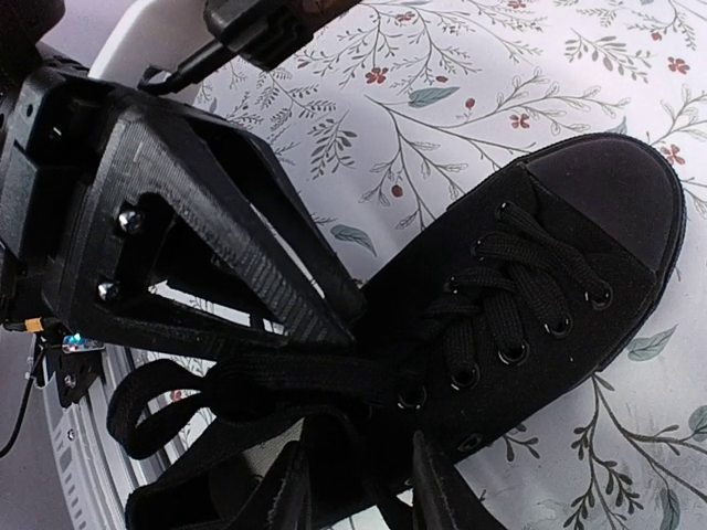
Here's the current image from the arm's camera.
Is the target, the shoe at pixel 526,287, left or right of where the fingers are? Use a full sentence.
For alignment with the shoe at pixel 526,287, the direction of travel is right.
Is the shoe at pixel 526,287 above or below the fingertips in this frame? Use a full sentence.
In the frame, the shoe at pixel 526,287 is above the fingertips.
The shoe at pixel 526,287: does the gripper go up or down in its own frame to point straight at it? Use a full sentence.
For pointing at the shoe at pixel 526,287, the required vertical shift in the gripper frame is up.
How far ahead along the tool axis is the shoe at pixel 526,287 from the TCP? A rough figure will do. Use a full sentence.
The shoe at pixel 526,287 lies ahead of the gripper tips, along the gripper axis, by 1 inch.
